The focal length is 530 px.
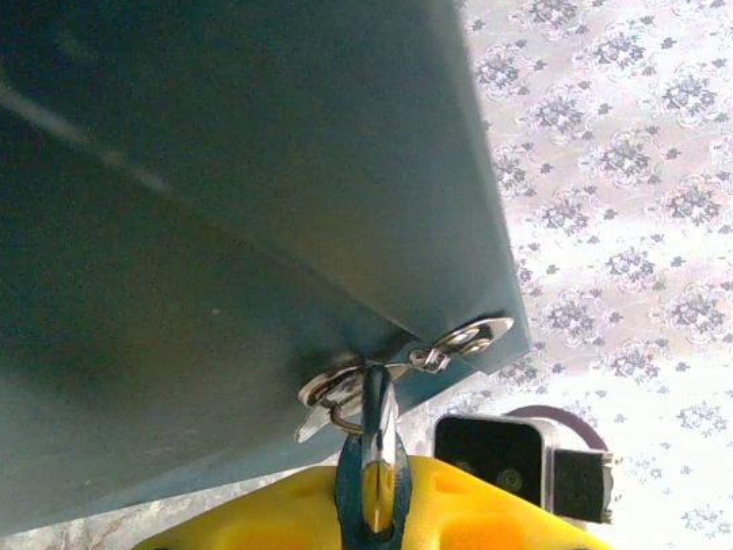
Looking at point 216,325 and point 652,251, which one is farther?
point 652,251

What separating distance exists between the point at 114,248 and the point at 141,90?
19mm

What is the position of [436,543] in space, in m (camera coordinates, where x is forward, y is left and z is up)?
(0.066, -0.009, -0.034)

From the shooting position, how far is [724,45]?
0.52 m

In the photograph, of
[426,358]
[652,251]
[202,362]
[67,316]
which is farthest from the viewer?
[652,251]

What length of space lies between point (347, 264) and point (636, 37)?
1.928 ft

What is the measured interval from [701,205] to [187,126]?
1.959 ft

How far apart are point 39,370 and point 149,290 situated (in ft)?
0.06

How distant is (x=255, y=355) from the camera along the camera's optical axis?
0.09 meters

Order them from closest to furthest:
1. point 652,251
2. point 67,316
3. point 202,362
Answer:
1. point 67,316
2. point 202,362
3. point 652,251

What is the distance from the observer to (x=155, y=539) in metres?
0.07

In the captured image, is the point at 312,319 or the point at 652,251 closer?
the point at 312,319

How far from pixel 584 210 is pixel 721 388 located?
0.734 ft

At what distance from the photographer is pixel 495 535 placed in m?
0.07

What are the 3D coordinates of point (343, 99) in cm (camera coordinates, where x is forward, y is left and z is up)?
(5.3, 0.2, 1.7)

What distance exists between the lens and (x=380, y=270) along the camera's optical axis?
8.1cm

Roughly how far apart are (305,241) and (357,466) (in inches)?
1.41

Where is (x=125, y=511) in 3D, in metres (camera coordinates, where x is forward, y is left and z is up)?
(0.166, 0.078, -0.076)

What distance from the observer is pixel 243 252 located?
6.5 cm

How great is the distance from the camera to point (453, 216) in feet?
0.26

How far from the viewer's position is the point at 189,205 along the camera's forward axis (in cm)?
5.5

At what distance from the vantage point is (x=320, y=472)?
0.09 meters
